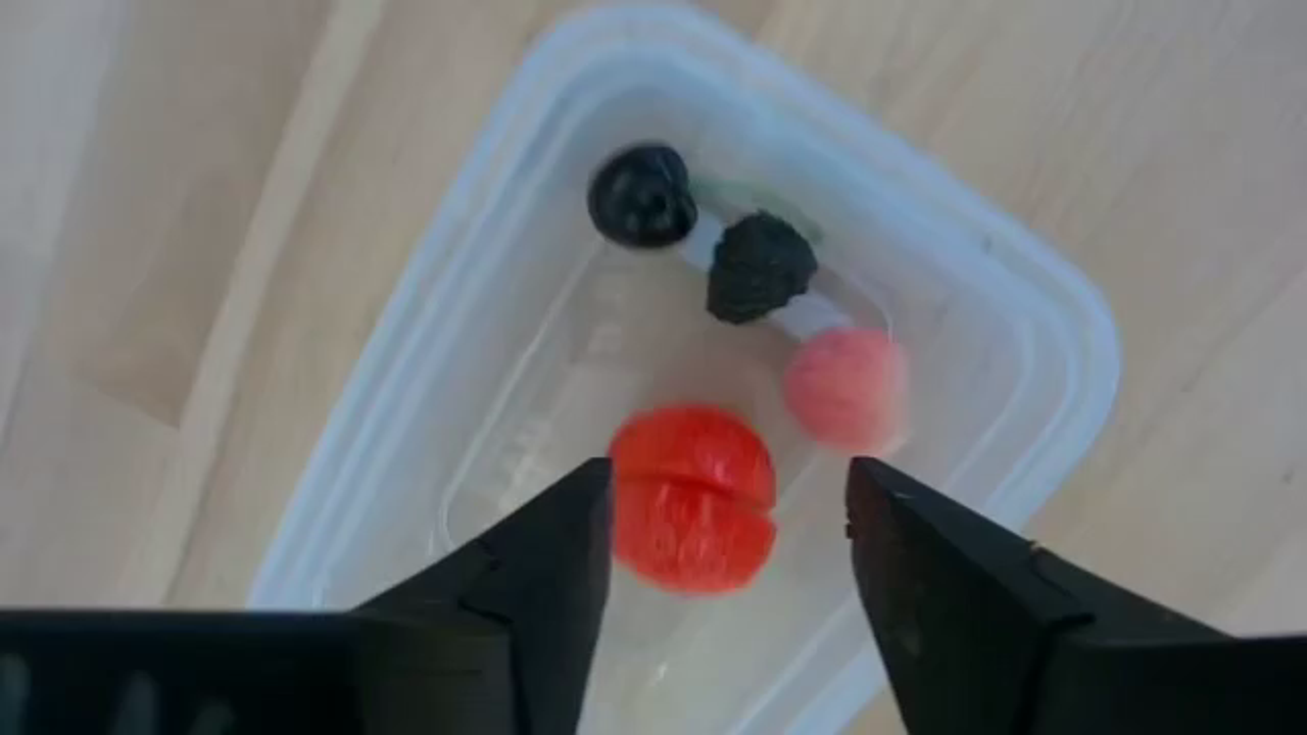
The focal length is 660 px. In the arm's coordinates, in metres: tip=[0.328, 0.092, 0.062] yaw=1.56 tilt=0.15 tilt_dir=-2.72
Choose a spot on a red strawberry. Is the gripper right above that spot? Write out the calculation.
Red strawberry: pixel (693, 497)
Spot straight below the gripper: (716, 419)
Gap right in the picture ≈ -0.006 m
Gap up in the picture ≈ -0.016 m
Picture right, in the arm's axes = (cos(yaw), sin(yaw)) = (cos(1.56), sin(1.56)) = (0.011, 1.000)
Picture up, in the arm's axes = (-sin(yaw), cos(yaw)) = (-1.000, 0.011)
Move = gap right · picture right + gap up · picture up = -0.006 · (0.011, 1.000) + (-0.016) · (-1.000, 0.011) = (0.016, -0.006) m
Goal = tip + move = (0.328, 0.092) + (0.016, -0.006) = (0.344, 0.086) m
Distance to move = √(0.016² + (-0.006)²) = 0.017 m
Lined up (within 0.02 m)? 0.017 < 0.02, so yes
